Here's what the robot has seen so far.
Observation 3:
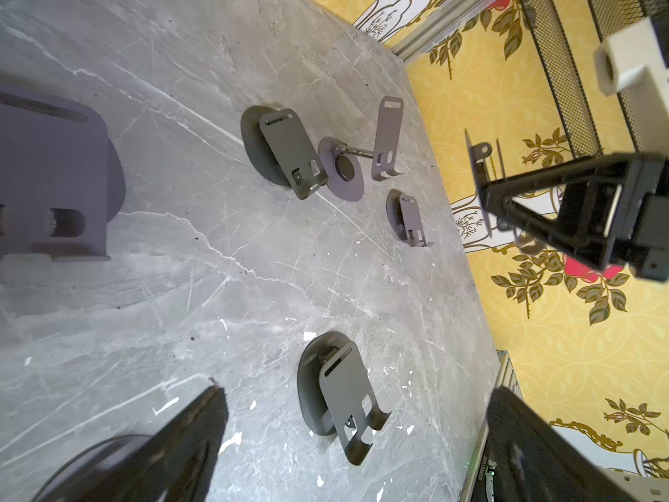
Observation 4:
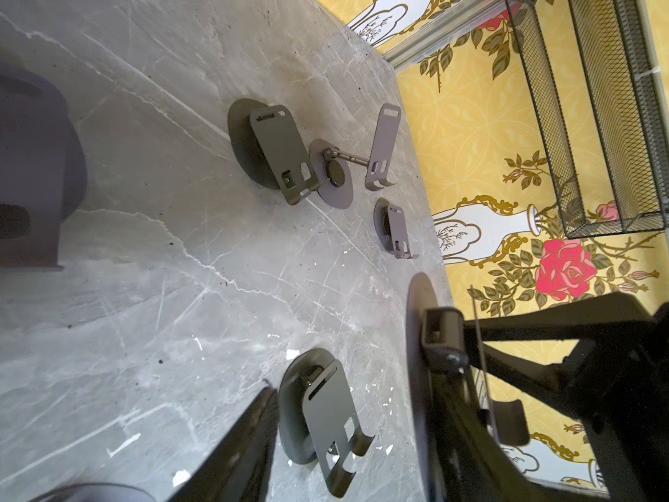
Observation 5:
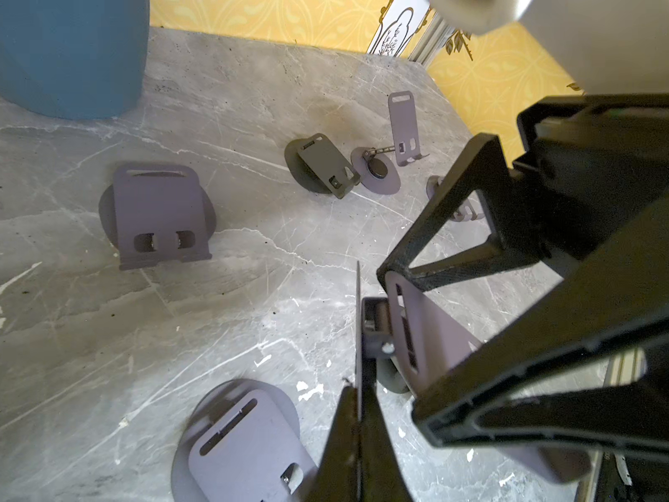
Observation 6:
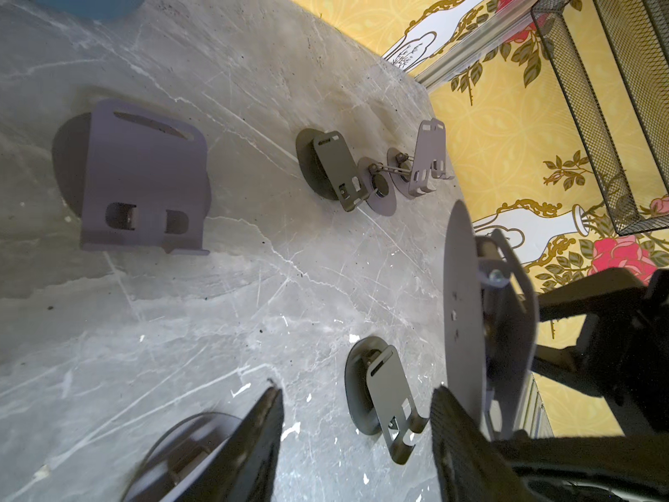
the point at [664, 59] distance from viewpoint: 39 centimetres.
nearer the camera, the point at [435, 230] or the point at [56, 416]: The point at [56, 416].
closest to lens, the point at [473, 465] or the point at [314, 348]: The point at [473, 465].
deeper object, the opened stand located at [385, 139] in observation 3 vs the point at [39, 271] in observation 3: The opened stand located at [385, 139] in observation 3.
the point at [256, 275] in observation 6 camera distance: 23 centimetres.
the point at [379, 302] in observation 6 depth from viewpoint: 33 centimetres.
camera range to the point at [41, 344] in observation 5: 19 centimetres.
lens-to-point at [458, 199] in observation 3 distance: 67 centimetres.
